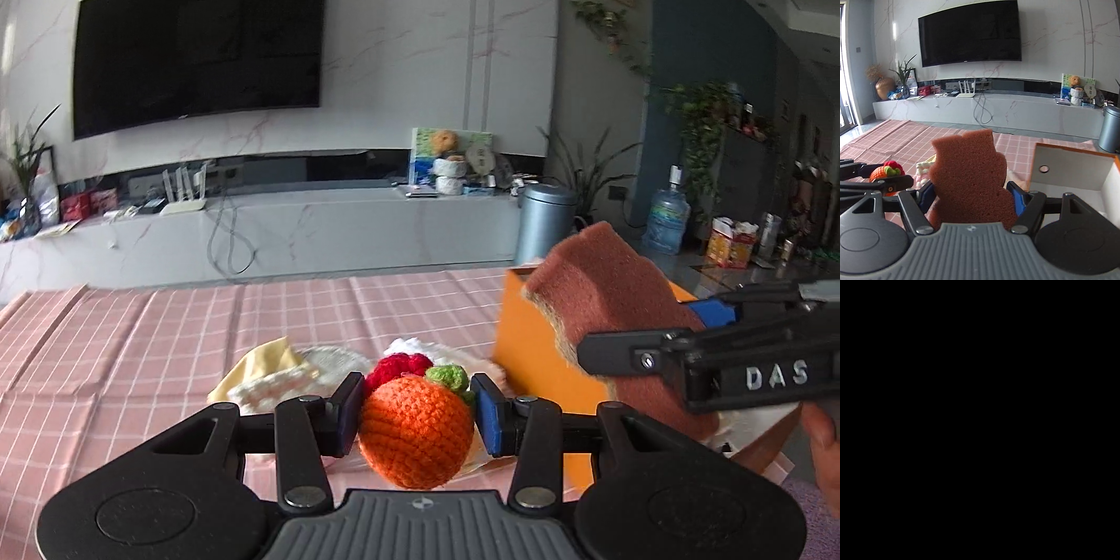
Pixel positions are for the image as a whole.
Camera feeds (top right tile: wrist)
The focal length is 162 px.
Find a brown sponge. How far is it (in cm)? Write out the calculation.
Position in the image: (973, 179)
Edges: (930, 179), (1006, 179)
Apparent span = 1006 - 930 = 76 px
True span ≈ 5.9 cm
Depth = focal length * true span / apparent span = 162 * 5.9 / 76 = 12.6 cm
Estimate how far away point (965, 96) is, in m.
1.71
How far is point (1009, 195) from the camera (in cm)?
11.2
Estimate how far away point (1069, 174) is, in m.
0.34
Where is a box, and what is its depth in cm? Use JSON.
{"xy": [1072, 172], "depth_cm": 33.1}
